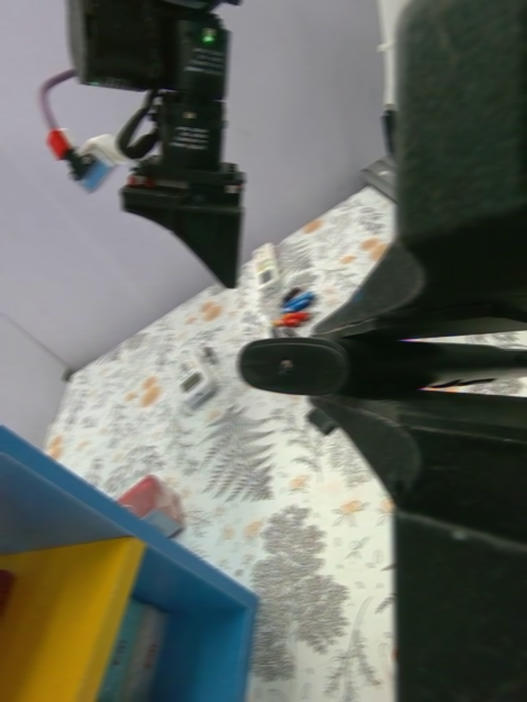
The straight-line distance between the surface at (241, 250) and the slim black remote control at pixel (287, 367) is 78.2 centimetres.
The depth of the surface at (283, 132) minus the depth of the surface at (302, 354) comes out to 64.5 centimetres.
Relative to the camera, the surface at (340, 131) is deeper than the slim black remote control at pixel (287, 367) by 65.5 centimetres.
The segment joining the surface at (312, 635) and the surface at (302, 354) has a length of 28.0 centimetres.
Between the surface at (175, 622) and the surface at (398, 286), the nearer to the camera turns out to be the surface at (398, 286).
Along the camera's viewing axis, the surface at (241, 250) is 85.5 centimetres out.
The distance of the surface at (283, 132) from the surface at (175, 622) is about 73.8 centimetres.
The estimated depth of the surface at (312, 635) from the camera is 30.2 centimetres.
